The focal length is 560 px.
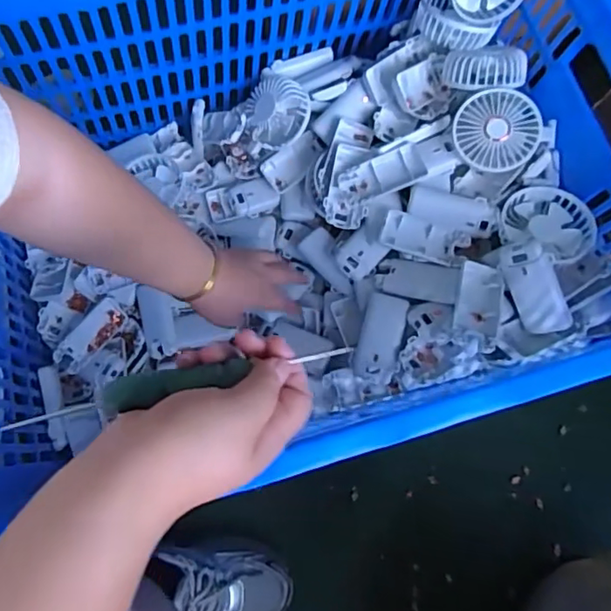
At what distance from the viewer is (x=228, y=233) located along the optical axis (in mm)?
700

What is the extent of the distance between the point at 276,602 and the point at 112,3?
0.684 meters

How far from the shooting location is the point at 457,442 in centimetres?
78.7

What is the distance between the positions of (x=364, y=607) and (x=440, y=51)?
673 mm

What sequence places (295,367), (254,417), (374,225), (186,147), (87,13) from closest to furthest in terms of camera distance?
(254,417)
(295,367)
(87,13)
(374,225)
(186,147)

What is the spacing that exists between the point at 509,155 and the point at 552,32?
0.429ft

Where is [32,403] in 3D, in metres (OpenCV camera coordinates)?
(-0.292, 0.099, 0.577)

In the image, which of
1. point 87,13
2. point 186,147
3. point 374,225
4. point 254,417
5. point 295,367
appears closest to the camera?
point 254,417

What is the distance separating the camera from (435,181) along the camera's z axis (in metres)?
0.622

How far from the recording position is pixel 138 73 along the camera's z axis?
0.601m

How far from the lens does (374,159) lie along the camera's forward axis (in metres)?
0.621

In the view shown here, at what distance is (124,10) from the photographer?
19.84 inches

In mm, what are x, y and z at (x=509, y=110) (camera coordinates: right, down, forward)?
(207, -208, 584)

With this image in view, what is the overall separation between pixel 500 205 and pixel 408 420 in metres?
0.300

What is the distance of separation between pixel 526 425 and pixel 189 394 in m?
0.631

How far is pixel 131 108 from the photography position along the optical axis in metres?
0.657

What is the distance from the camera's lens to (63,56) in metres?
0.535

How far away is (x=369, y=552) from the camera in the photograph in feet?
2.518

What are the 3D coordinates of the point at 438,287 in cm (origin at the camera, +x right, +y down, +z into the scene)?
(13.4, -2.5, 60.6)

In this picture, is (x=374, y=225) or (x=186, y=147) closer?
(x=374, y=225)

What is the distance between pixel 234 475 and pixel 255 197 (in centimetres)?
46.8

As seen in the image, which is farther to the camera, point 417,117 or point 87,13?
point 417,117

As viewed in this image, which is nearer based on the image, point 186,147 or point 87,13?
point 87,13
